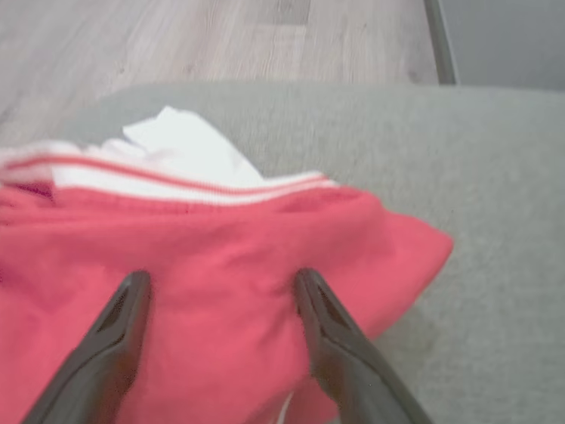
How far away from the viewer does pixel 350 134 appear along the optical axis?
8.82 inches

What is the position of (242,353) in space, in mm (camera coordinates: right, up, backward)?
(-10, -36, -92)

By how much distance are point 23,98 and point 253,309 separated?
1.03 meters

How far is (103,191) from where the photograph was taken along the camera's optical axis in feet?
0.38

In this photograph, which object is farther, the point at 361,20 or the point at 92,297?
the point at 361,20

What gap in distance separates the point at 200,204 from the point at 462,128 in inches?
6.78

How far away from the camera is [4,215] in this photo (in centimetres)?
11.4

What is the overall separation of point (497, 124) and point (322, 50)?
799 mm

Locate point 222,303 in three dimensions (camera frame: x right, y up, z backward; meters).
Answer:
(-0.017, -0.026, -0.100)

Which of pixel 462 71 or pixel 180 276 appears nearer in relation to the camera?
pixel 180 276

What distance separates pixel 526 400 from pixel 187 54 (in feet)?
3.27

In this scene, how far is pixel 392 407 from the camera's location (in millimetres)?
66

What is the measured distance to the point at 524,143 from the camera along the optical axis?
21.7cm

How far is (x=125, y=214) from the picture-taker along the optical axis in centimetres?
11.3

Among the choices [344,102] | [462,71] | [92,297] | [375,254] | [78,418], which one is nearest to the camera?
[78,418]

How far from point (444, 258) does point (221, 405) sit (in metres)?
0.09

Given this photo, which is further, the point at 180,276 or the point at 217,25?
the point at 217,25

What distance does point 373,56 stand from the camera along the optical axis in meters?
0.94

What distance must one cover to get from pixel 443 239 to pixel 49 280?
0.13 meters

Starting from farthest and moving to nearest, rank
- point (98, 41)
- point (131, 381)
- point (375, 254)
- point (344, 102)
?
point (98, 41)
point (344, 102)
point (375, 254)
point (131, 381)

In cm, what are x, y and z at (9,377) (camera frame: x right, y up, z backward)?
(-7.4, -4.5, -8.5)

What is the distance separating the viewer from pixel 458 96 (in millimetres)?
252

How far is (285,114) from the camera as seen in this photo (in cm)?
24.0
